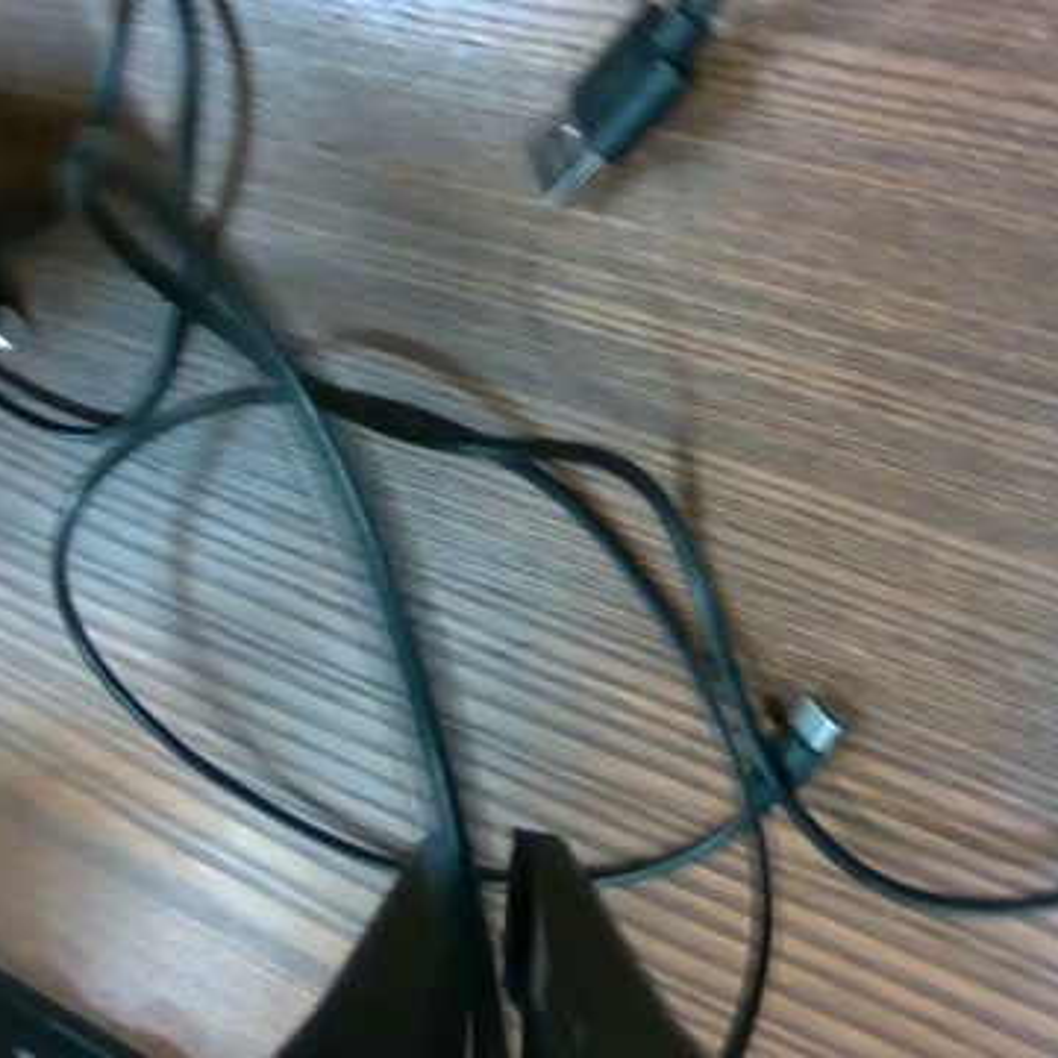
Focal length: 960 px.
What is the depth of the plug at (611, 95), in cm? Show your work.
True span ≈ 1.2 cm
Edge pixels: (588, 75), (648, 127)
Span in pixels = sqrt((648 - 588)^2 + (127 - 75)^2) = 79 px
Depth = focal length * true span / span in pixels = 960 * 1.2 / 79 = 14.6 cm
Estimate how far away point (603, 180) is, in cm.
15.5
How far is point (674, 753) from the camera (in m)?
0.191
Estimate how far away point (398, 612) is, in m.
0.206
